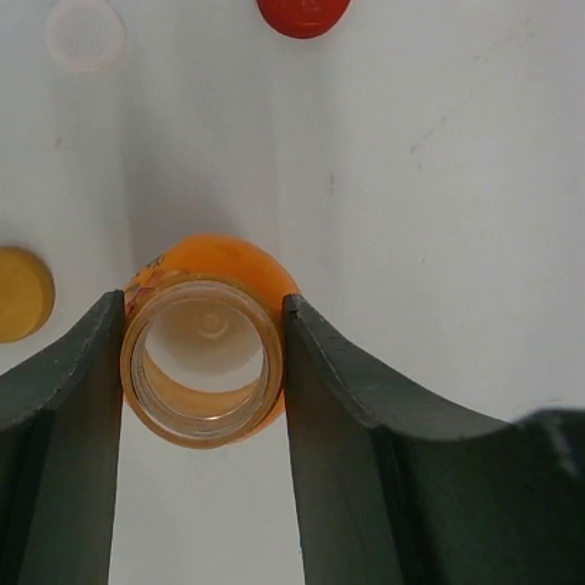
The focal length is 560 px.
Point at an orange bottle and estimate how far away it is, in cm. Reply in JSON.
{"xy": [202, 359], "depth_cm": 15.0}
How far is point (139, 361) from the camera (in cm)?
13.7
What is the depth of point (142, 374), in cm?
13.8
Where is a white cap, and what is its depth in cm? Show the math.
Pixel: (85, 30)
Endpoints: (46, 33), (125, 33)
Span in the image = 125 - 46 = 79 px
Real span ~ 3.3 cm
Depth = focal length * real span / span in the image = 560 * 3.3 / 79 = 23.4 cm
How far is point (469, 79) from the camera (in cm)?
24.6
